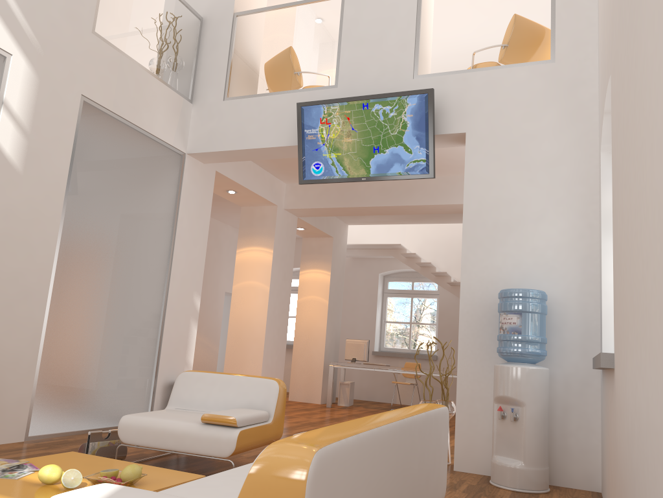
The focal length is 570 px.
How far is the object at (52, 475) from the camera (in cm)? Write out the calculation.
Opposite edges: (37, 474), (62, 474)
Real size ≈ 12.1 cm
Apparent size = 62 − 37 = 25 px
Distance from the camera = focal length × real size / apparent size = 570 × 12.1 / 25 = 275.9 cm
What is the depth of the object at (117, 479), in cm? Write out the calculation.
Opposite edges: (83, 477), (139, 479)
Real size ≈ 27.6 cm
Apparent size = √((139 − 83)² + (479 − 477)²) = 56 px
Distance from the camera = focal length × real size / apparent size = 570 × 27.6 / 56 = 280.9 cm
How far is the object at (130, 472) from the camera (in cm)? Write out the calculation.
Opposite edges: (119, 473), (142, 473)
Real size ≈ 11.4 cm
Apparent size = 142 − 119 = 23 px
Distance from the camera = focal length × real size / apparent size = 570 × 11.4 / 23 = 282.5 cm
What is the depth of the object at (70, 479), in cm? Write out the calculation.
Opposite edges: (61, 478), (82, 478)
Real size ≈ 10.3 cm
Apparent size = 82 − 61 = 21 px
Distance from the camera = focal length × real size / apparent size = 570 × 10.3 / 21 = 279.6 cm
